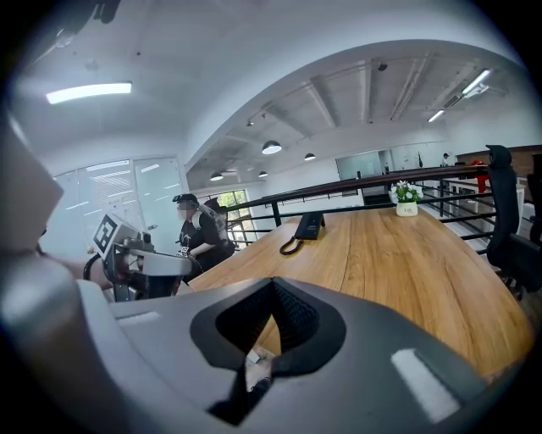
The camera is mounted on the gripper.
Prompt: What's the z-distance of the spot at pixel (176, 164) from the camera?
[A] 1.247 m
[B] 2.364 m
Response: B

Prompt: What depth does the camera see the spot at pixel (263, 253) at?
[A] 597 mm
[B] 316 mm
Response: A

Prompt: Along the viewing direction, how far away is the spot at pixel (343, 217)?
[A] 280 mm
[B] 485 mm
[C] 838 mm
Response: C

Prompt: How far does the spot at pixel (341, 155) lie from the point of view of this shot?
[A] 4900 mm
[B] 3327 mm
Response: A

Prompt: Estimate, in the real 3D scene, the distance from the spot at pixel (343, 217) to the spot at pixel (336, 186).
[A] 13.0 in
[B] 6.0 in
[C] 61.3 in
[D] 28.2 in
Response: A

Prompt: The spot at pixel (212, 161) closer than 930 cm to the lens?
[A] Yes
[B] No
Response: A

